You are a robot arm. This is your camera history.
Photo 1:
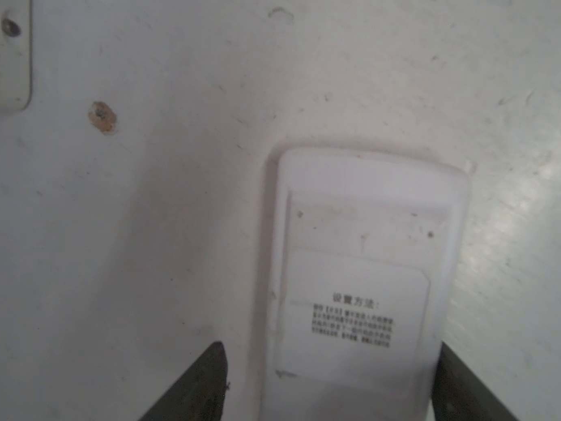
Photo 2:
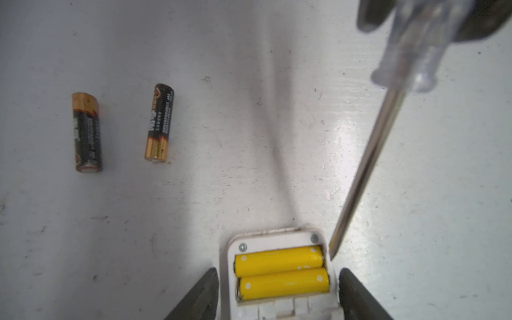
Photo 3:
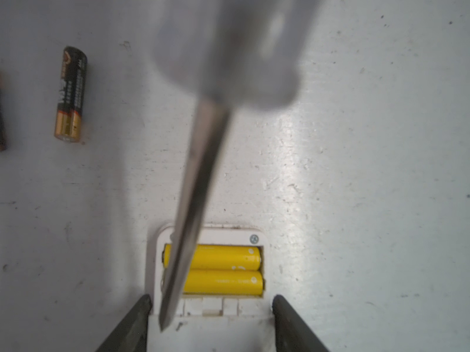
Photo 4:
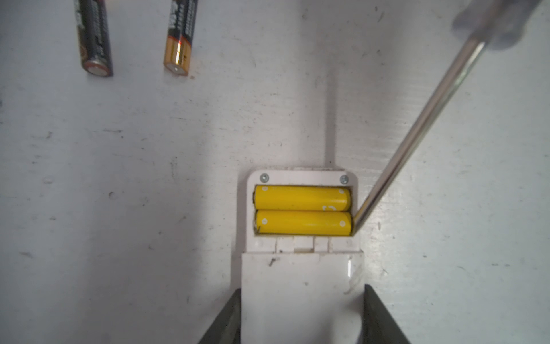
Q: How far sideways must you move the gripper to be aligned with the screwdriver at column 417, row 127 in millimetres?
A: right 37 millimetres
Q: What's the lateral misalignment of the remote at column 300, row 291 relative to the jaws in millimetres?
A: right 2 millimetres
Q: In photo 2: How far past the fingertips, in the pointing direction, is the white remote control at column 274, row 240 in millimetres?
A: 9 millimetres
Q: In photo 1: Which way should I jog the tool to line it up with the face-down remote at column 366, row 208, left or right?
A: right
